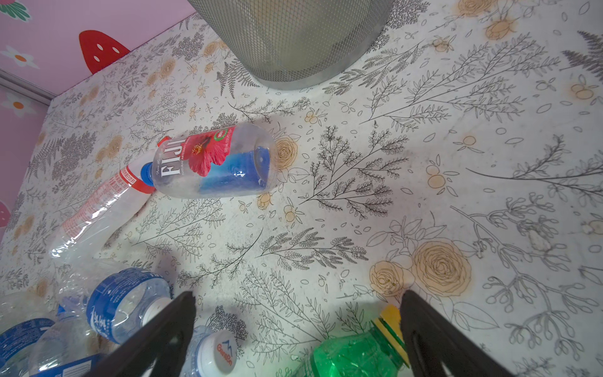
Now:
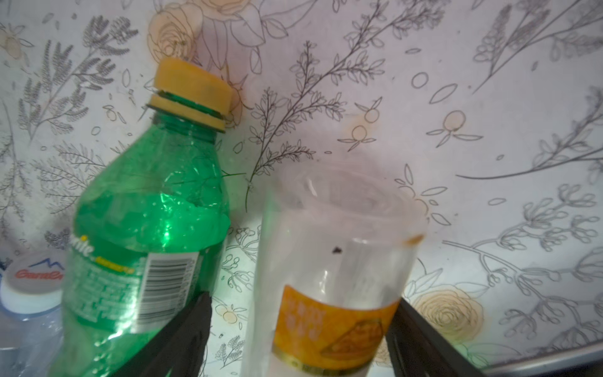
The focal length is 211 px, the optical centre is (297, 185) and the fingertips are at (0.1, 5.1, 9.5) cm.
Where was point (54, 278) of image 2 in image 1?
[227, 361]
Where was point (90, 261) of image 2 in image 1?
out of view
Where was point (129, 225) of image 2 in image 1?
out of view
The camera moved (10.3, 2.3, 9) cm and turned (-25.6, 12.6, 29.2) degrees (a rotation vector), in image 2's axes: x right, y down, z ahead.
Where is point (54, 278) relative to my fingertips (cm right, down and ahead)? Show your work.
In image 1: (227, 361)
Lens distortion: small
Corrected for the turn = (227, 361) rotated by (25.6, -12.6, -29.2) degrees = (256, 264)
Shift in x = 256 - 54 = 202 px
Pixels from centre = 256 - 297 = -41 px
Depth = (focal length * move right - pixels from centre * move ahead) / shift = (211 * 10.3 - (-41) * 9) / 202 = (2173.3 - (-369)) / 202 = 2542.3 / 202 = 12.6 cm
Right of the camera: about -14.6 cm
Down from the camera: about 5.2 cm
From the fingertips = (right, down, depth) - fingertips = (-14.6, 5.2, 12.6) - (0.1, 5.1, 9.5) = (-14.7, 0.1, 3.1) cm
Between the fingers? no
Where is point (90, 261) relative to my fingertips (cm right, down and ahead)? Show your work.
In image 1: out of view, so can't triangulate
Estimated depth: about 7.5 cm
Right of the camera = (x - centre x) * depth / focal length = (90 - 297) * 7.5 / 211 = -7.4 cm
Down from the camera = (y - centre y) * depth / focal length = (261 - 185) * 7.5 / 211 = 2.7 cm
From the fingertips = (right, down, depth) - fingertips = (-7.4, 2.7, 7.5) - (0.1, 5.1, 9.5) = (-7.5, -2.4, -2.0) cm
Between the fingers? no
